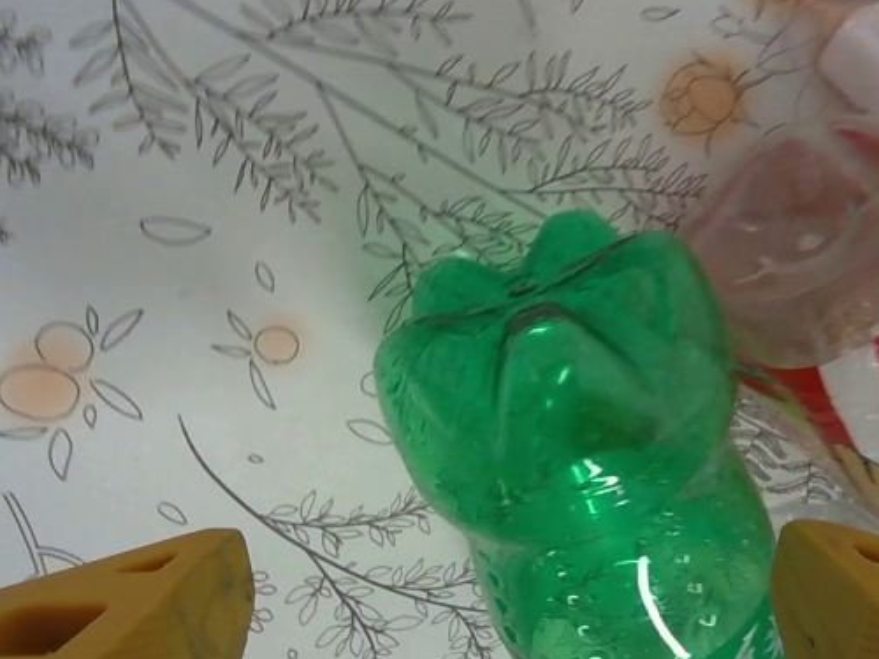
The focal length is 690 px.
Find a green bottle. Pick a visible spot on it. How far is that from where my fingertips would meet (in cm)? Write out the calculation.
Where the fingertips would meet: pixel (510, 558), depth ≈ 9.3 cm
Green bottle: pixel (558, 389), depth ≈ 10.3 cm
Forward = object depth − fingertip depth = 10.3 − 9.3 = 1.0 cm
Right of the fingertips ≈ 0.7 cm
Down from the fingertips ≈ -2.2 cm
Total distance = √(forward² + right² + down²) = √(1.0² + 0.7² + (-2.2)²) = 2.5 cm
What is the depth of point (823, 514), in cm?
21.3
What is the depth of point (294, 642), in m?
0.16
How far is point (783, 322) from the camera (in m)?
0.12
